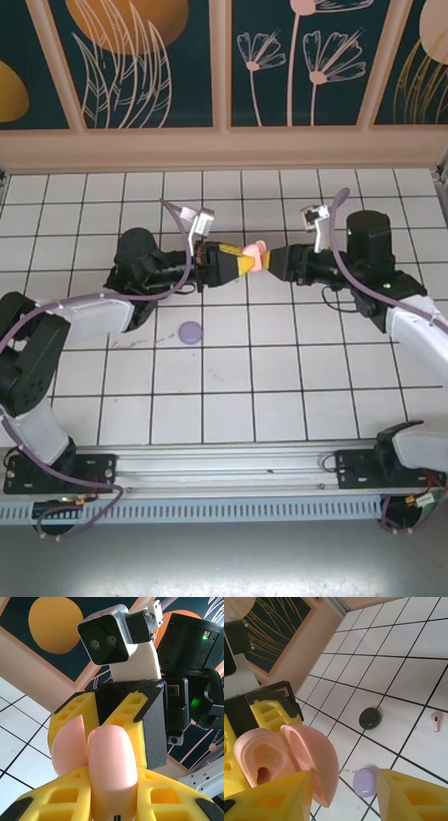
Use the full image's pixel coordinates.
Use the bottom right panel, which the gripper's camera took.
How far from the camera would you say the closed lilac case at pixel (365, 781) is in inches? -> 12.9 inches.
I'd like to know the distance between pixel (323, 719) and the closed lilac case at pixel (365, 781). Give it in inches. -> 9.7 inches.
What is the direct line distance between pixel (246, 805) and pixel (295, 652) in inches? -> 29.8 inches.
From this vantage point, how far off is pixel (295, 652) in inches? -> 30.0 inches.
